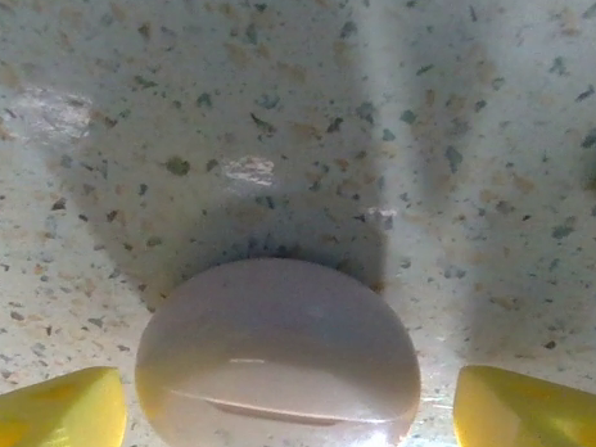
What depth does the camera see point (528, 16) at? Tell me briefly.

The picture puts point (528, 16) at a depth of 6.4 centimetres.

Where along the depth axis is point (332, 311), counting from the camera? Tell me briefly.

The depth of point (332, 311) is 7.7 centimetres.

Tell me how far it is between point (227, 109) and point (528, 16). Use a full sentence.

The direct distance between point (227, 109) and point (528, 16) works out to 4.2 centimetres.

